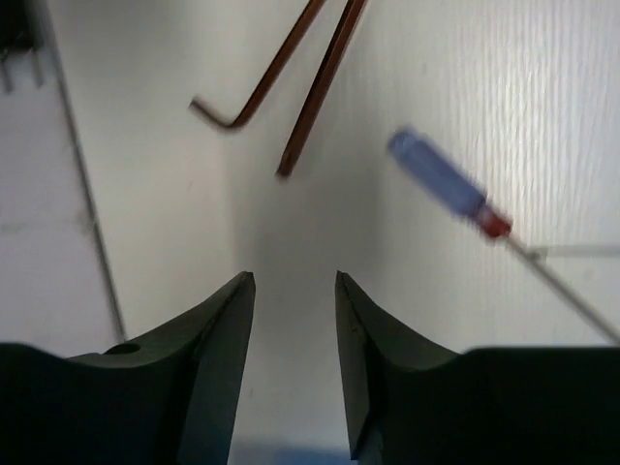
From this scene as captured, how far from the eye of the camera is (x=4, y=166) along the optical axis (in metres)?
0.276

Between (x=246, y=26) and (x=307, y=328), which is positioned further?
(x=307, y=328)

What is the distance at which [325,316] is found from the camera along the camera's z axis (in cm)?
23.7

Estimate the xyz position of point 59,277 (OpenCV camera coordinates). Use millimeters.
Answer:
(-195, 30, 292)

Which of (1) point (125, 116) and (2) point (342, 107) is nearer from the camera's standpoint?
(2) point (342, 107)

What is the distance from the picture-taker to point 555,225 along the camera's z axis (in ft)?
0.611

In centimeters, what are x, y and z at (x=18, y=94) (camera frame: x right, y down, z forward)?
(-19.9, -9.8, 25.6)

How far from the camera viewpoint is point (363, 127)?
200mm

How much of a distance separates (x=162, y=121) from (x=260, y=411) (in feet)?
0.685

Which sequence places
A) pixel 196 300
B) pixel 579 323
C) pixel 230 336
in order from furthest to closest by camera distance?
pixel 196 300 > pixel 579 323 > pixel 230 336

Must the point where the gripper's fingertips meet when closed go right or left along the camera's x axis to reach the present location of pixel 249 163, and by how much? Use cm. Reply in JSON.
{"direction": "left", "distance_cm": 3.0}

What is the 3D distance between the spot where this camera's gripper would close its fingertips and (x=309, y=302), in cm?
9.1

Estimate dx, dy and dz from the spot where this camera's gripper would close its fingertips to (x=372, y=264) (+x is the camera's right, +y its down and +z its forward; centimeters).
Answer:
(4.2, -0.1, 6.9)

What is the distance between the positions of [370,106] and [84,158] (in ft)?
0.642

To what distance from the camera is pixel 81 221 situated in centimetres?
27.1

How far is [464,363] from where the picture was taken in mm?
36

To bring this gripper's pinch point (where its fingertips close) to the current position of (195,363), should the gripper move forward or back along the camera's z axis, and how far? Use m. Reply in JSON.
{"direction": "back", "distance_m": 0.078}

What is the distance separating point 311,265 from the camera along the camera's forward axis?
0.755 ft

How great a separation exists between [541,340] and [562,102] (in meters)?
0.122

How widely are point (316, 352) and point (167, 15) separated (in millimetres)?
220

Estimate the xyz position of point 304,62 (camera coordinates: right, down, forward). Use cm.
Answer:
(-0.3, -9.3, 19.9)

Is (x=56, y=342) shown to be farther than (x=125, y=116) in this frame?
Yes

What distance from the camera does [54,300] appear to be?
300 millimetres

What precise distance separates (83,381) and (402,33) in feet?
0.640

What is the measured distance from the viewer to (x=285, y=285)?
0.239 metres

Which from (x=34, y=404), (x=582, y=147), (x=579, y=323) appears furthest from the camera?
(x=579, y=323)

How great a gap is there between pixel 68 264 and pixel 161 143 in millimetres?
130
